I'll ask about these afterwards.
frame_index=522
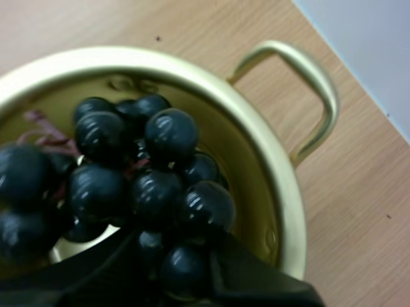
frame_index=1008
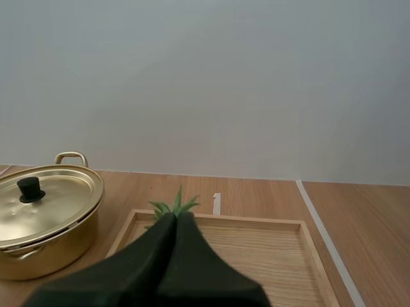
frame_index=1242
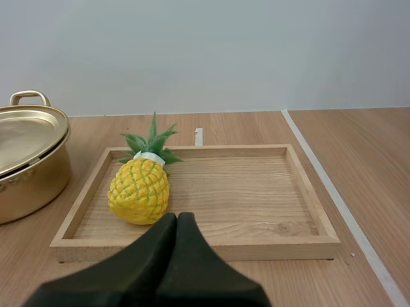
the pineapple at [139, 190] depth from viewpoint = 8.9 inches
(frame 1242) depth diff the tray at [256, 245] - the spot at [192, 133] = -8.0 inches
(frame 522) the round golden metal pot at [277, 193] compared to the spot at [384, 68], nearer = the round golden metal pot at [277, 193]
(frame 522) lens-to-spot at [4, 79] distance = 4.2 inches
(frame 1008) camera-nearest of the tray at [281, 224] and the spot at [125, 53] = the tray at [281, 224]
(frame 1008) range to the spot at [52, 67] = 17.4 inches
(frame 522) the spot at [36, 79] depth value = 4.3 inches
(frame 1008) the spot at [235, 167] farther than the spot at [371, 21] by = 5.2 inches
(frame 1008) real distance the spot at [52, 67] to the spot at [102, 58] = 3.8 inches
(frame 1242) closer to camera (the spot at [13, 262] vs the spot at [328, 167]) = the spot at [13, 262]
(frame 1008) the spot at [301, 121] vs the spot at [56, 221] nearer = the spot at [56, 221]
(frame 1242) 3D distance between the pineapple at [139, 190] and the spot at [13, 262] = 5.7 inches
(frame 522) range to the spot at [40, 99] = 4.4 inches
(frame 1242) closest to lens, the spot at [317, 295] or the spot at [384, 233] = the spot at [317, 295]
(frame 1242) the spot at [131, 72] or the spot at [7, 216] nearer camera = the spot at [7, 216]
